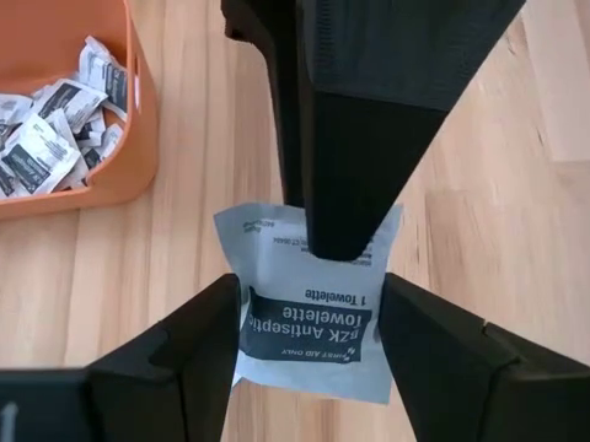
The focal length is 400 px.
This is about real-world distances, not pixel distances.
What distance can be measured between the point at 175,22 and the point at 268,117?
0.13 metres

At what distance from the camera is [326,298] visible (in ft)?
0.34

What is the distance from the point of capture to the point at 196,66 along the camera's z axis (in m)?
0.32

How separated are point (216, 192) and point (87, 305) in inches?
4.76

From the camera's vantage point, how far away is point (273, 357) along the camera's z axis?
0.11 meters

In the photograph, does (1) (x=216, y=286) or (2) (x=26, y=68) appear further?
(2) (x=26, y=68)

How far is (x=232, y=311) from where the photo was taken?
0.09 m

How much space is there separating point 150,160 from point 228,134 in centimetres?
6.3

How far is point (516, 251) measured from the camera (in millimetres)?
275

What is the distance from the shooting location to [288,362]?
0.359ft

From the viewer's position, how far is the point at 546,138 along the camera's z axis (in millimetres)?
298

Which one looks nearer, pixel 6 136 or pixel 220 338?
pixel 220 338

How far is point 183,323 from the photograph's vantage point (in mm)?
73

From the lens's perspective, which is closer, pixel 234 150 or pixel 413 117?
pixel 413 117

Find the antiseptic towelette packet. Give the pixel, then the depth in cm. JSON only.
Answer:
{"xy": [311, 306], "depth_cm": 10.4}

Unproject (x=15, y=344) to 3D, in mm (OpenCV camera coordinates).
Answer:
(-195, 86, 264)

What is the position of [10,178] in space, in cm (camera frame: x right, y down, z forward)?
(-20.8, -3.1, 27.7)
